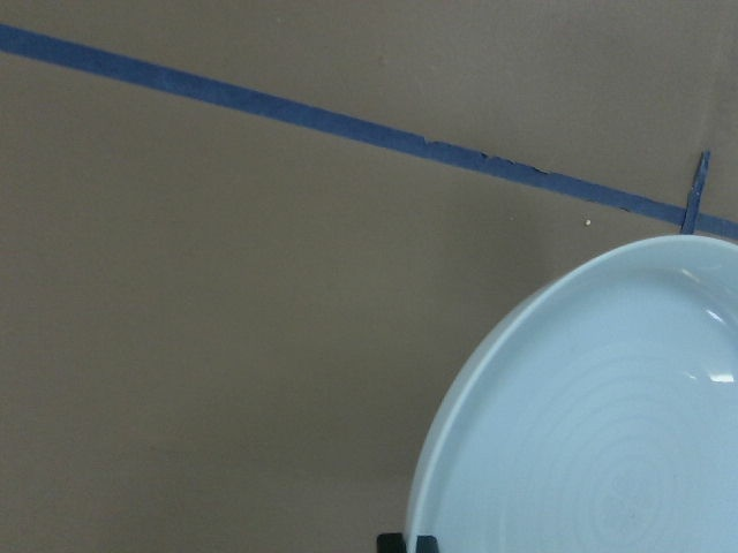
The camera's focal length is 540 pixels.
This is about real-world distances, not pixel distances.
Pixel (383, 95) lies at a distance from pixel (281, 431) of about 16 centimeters.
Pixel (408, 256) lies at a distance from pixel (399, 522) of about 13 centimeters.
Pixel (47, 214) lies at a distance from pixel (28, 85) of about 5 centimeters.
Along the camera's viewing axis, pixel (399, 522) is 27 centimeters out.
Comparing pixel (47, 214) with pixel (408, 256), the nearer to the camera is pixel (47, 214).
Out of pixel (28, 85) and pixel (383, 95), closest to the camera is pixel (28, 85).
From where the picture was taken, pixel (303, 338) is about 24 centimeters away.
